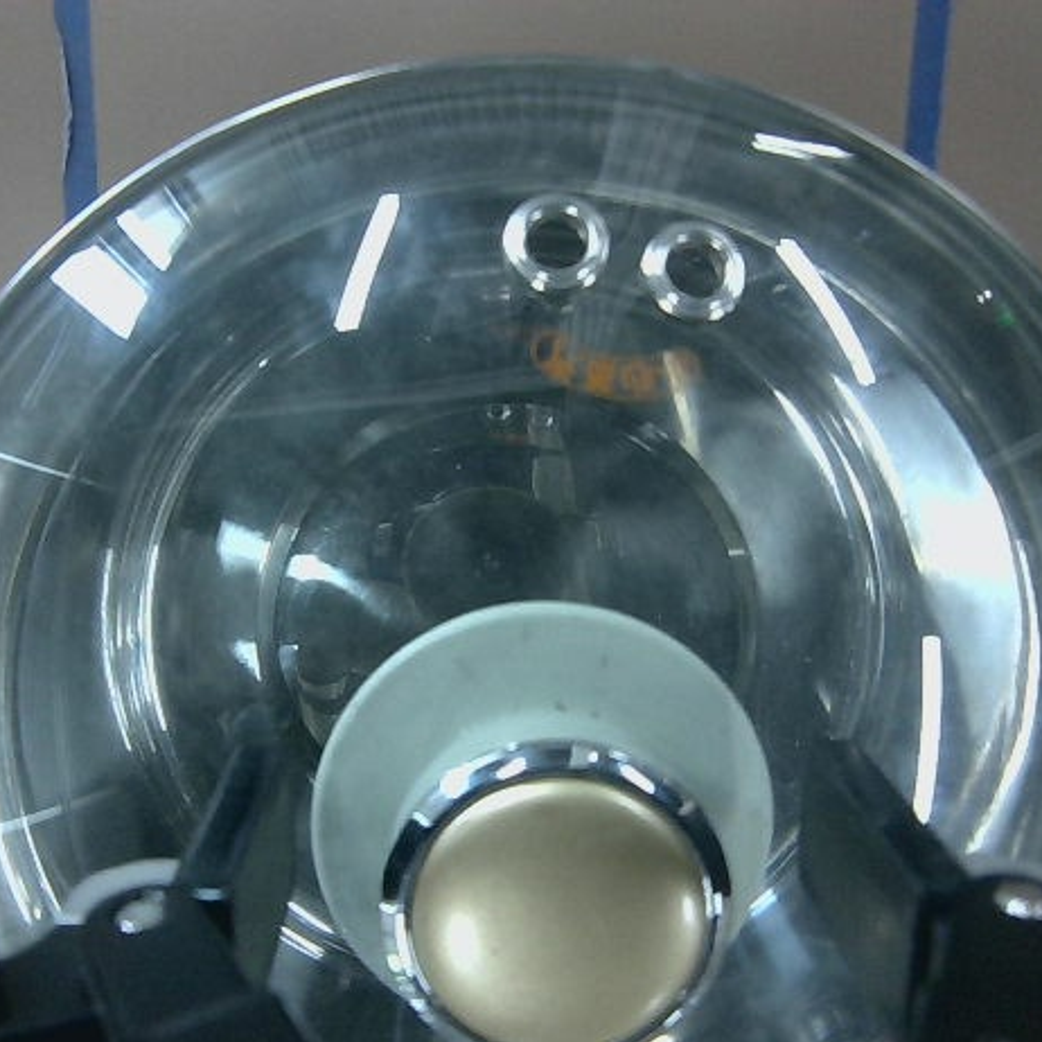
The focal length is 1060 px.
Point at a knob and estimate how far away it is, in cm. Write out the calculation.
Location: (553, 914)
Endpoints: (455, 1020), (664, 811)
Size in the image = √((664 - 455)² + (1020 - 811)²) = 296 px
Actual size ≈ 3.7 cm
Depth = focal length × actual size / size in the image = 1060 × 3.7 / 296 = 13.2 cm
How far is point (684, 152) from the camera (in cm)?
17.1
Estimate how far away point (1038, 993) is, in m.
0.089
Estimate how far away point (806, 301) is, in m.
0.181
